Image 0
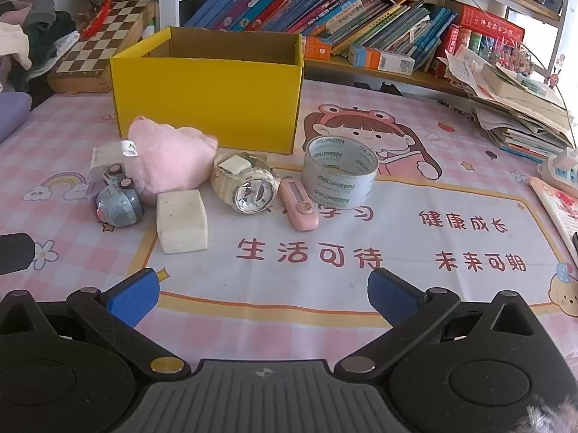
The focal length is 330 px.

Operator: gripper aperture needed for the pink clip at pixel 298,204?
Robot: Around 2.7 centimeters
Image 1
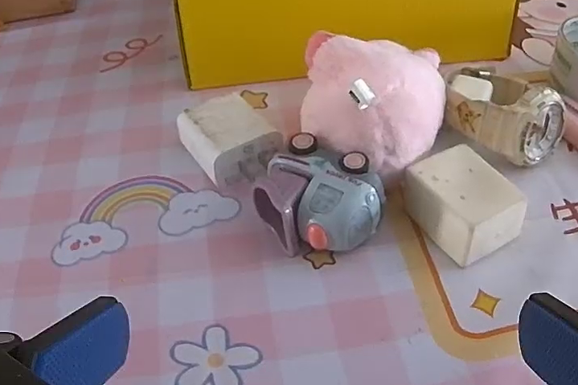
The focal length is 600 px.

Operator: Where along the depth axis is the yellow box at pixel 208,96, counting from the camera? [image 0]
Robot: Around 36.5 centimeters
